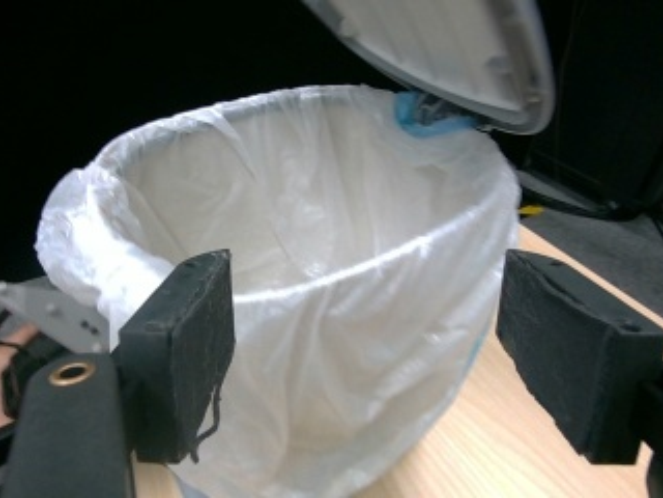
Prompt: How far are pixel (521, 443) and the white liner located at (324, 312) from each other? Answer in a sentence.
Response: The distance of pixel (521, 443) from the white liner located at (324, 312) is about 11 inches.

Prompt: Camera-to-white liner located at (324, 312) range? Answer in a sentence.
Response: Looking through the camera, the white liner located at (324, 312) is about 7 inches away.

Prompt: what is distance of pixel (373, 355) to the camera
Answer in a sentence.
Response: Pixel (373, 355) appears at a camera distance of 8 inches.

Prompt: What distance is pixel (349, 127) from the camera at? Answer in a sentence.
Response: Pixel (349, 127) has a depth from the camera of 13 inches.

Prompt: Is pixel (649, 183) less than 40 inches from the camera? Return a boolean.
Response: False

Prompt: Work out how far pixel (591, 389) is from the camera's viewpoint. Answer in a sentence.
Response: As far as I can tell, pixel (591, 389) is 3 inches from the camera.

